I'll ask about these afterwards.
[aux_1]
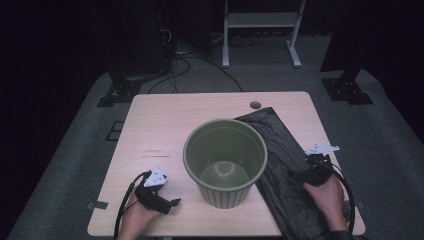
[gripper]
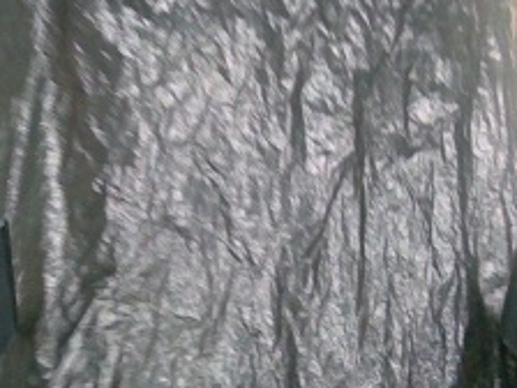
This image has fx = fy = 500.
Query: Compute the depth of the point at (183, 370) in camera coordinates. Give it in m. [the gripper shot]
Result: Maybe 0.115 metres.
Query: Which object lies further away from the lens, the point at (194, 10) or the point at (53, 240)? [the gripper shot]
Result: The point at (194, 10), by depth.
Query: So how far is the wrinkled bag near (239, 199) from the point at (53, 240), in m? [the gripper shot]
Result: Somewhere around 0.048 metres.
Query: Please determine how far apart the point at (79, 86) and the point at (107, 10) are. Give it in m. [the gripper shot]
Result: ~0.029 metres
